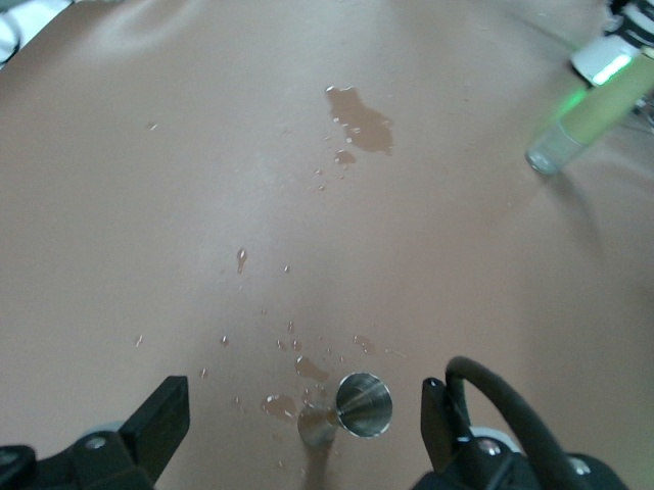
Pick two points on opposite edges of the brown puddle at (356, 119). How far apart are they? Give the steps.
Actual size ≈ 14.5 cm
Opposite edges: (326, 92), (390, 149)
Size in the image = √((390 − 326)² + (149 − 92)²) = 86 px
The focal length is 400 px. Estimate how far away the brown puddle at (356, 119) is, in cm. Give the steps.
Distance from the camera = focal length × actual size / size in the image = 400 × 14.5 / 86 = 67.4 cm
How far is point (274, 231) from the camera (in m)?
0.490
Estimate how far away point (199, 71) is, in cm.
58.3
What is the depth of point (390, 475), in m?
0.393
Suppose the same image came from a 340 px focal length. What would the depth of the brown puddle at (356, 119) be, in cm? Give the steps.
Distance from the camera = focal length × actual size / size in the image = 340 × 14.5 / 86 = 57.3 cm
